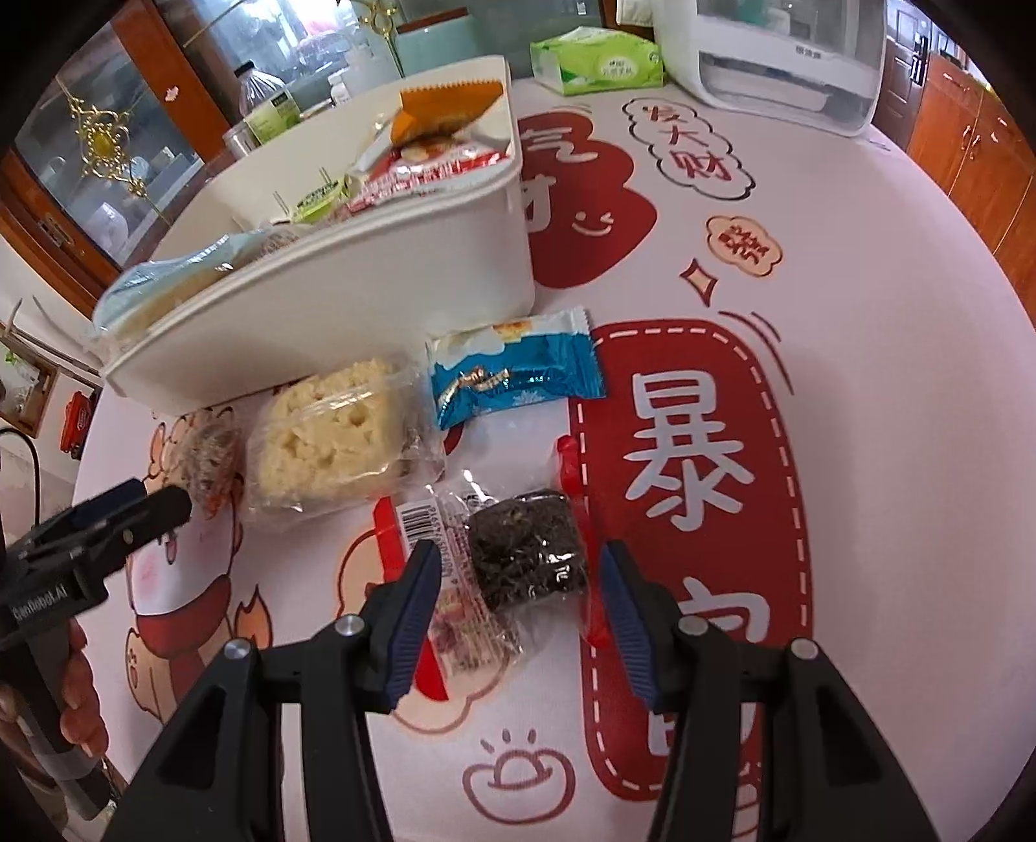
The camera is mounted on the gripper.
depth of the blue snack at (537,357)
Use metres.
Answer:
About 0.157m from the camera.
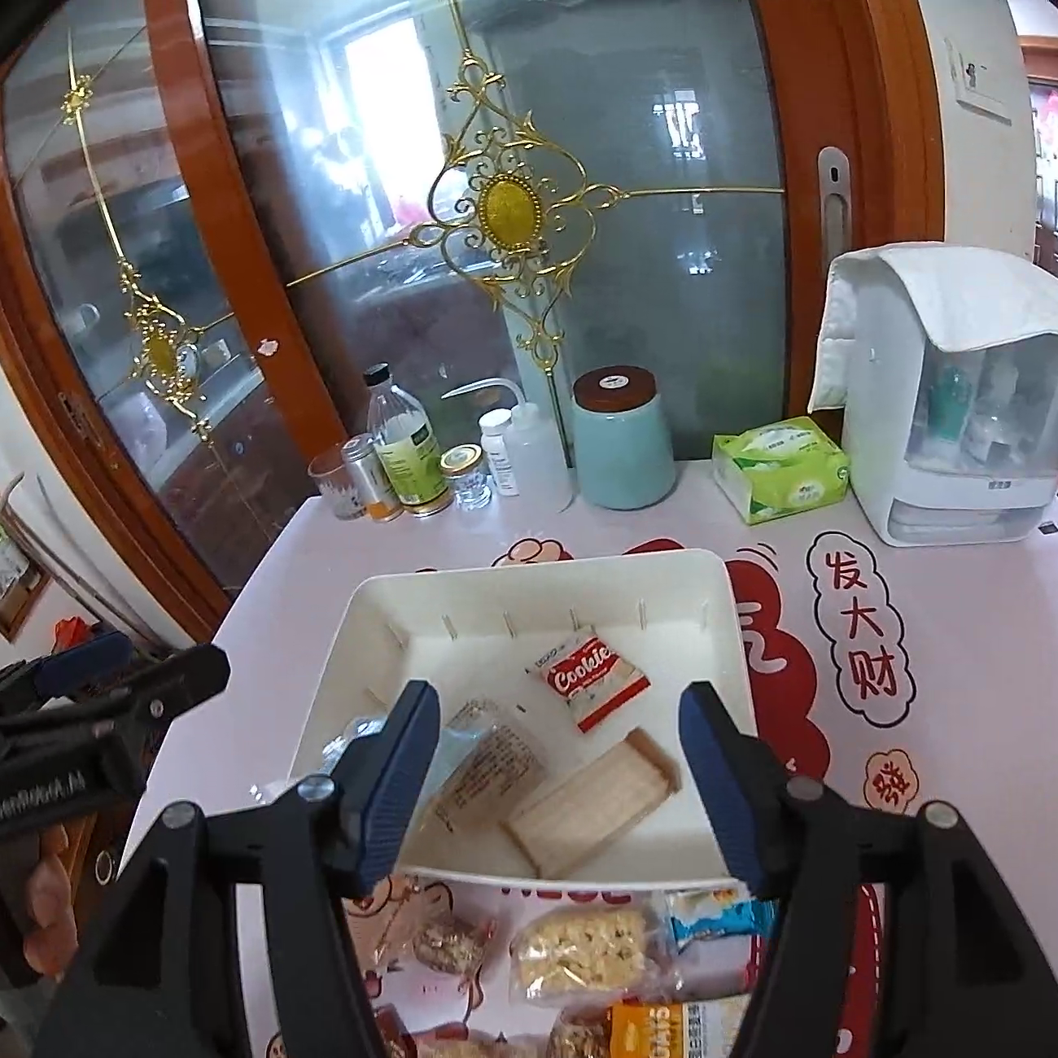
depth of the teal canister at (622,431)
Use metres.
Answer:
About 0.483m from the camera.
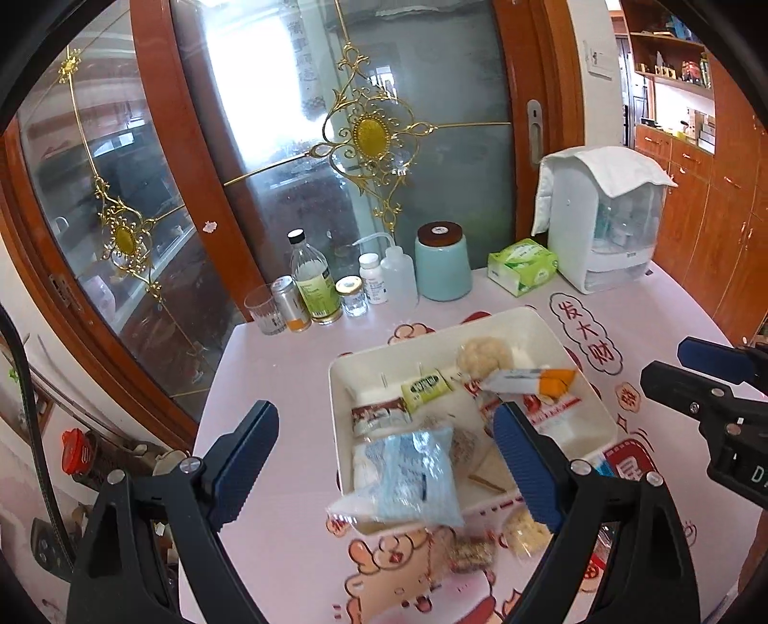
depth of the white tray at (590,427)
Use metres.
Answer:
About 0.289m from the camera.
